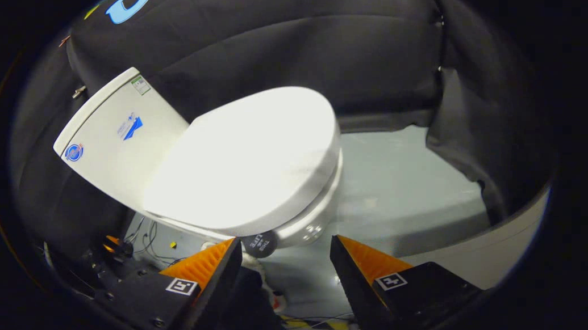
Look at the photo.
Operator: For the surface at [166, 262] and the surface at [285, 296], whose distance to the camera is larger?
(a) the surface at [166, 262]
(b) the surface at [285, 296]
Robot: (a) the surface at [166, 262]
Operator: Give the depth of the dark round cap located at [259, 244] relative to the camera.
(a) 41.0 cm
(b) 18.6 cm
(c) 27.6 cm
Robot: (b) 18.6 cm
Operator: Estimate how far the surface at [303, 227] lies from the dark round cap located at [259, 244] in the physical scene.
(a) 2.5 cm
(b) 8.4 cm
(c) 3.8 cm
(d) 5.6 cm
Robot: (d) 5.6 cm
Operator: Which one is more in the foreground, the surface at [227, 29] or the surface at [303, 227]?
(a) the surface at [303, 227]
(b) the surface at [227, 29]
Robot: (a) the surface at [303, 227]
Operator: please estimate depth for the surface at [267, 81]
(a) 59.5 cm
(b) 32.6 cm
(c) 9.8 cm
(d) 17.9 cm
Robot: (a) 59.5 cm
